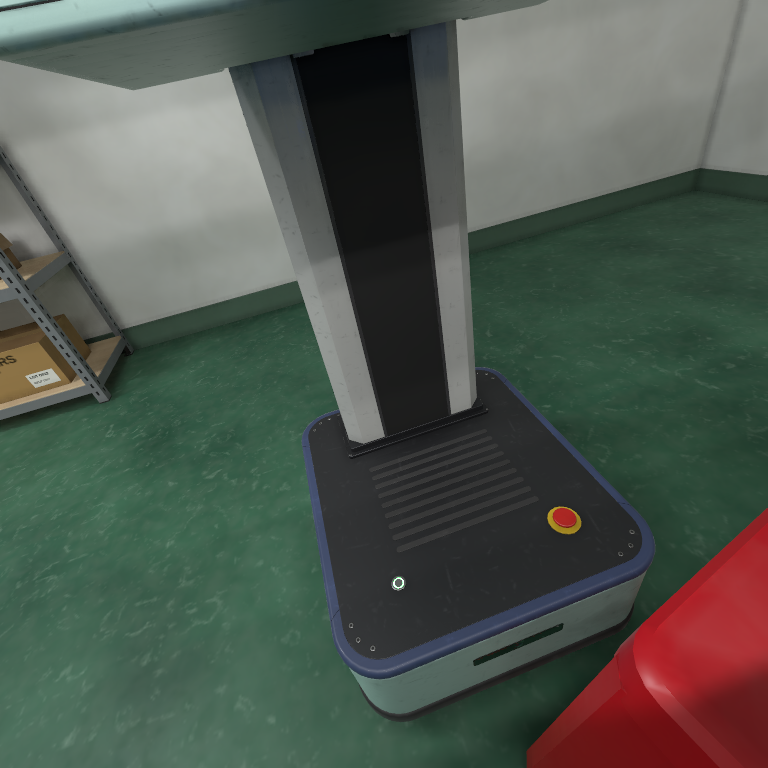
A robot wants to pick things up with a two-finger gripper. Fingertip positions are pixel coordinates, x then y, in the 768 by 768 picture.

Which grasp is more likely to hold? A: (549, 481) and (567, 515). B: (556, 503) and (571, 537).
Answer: B

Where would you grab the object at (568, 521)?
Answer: [[544, 515], [584, 525]]

